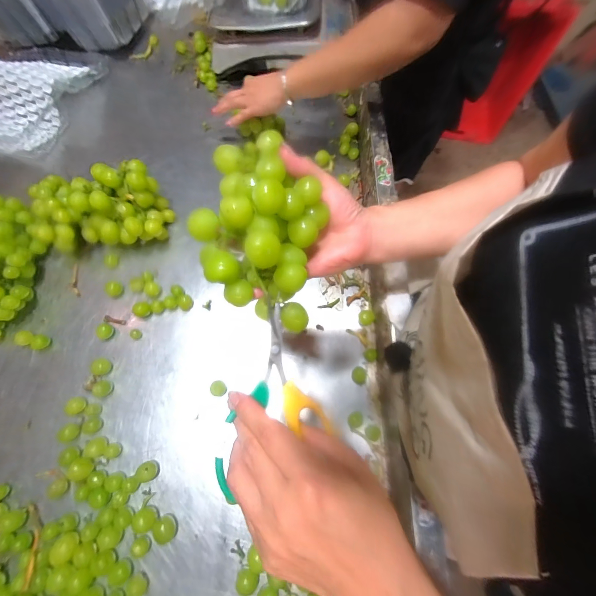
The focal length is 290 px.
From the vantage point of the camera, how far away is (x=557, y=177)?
16.1 cm

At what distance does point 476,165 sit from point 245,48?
1.62 m

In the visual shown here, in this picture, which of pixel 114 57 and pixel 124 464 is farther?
pixel 114 57

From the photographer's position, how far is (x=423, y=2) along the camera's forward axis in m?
0.40

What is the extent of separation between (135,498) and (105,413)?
0.425 feet

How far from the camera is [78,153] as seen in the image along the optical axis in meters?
0.64

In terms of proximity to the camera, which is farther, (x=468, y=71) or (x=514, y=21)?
(x=514, y=21)

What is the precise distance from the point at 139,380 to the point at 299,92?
0.56 m

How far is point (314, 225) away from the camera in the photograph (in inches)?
9.60

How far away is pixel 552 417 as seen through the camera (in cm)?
14.2

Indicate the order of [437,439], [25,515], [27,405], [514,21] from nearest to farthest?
[437,439] < [25,515] < [27,405] < [514,21]

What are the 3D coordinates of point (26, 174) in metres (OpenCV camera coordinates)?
(-0.582, -0.265, 0.623)

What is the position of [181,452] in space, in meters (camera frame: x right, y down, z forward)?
(-0.165, 0.219, 0.413)

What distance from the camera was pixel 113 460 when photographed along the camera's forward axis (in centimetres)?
40.5

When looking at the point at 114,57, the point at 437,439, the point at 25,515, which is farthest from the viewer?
the point at 114,57

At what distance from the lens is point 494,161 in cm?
171.4

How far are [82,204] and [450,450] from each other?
599 mm

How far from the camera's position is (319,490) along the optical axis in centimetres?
15.6

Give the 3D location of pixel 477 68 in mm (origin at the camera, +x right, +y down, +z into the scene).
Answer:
(378, -484, 614)

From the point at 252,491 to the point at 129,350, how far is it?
38.9cm

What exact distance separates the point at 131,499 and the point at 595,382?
489mm

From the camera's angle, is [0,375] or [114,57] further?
[114,57]

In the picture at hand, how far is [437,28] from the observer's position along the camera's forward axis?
0.42 m
